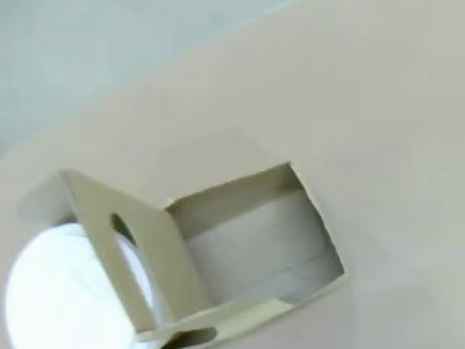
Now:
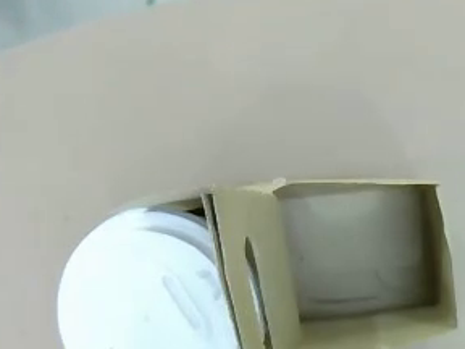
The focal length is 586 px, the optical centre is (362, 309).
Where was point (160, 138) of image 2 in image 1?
hidden
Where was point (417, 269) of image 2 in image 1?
[324, 255]
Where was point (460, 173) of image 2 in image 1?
[337, 166]
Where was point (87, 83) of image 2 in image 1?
[30, 192]
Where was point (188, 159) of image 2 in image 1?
hidden
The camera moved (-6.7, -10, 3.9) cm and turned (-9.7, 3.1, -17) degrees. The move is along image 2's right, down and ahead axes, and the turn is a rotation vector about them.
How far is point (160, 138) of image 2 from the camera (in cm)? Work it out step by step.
In image 1: hidden, so can't triangulate
Depth: about 39.2 cm
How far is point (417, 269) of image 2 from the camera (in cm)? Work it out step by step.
In image 1: (324, 255)
Lens distortion: small
Corrected for the turn = (324, 255) rotated by (9.7, -3.1, 17) degrees = (324, 139)
Shift in y = 139 - 269 = -130 px
Pixels from centre = 139 - 309 = -170 px
Depth = (focal length * move down - pixels from centre * move ahead) / shift = (586 * (-10) - (-170) * 3.9) / (-130) = (-5860 - (-663)) / (-130) = -5197 / (-130) = 40.0 cm
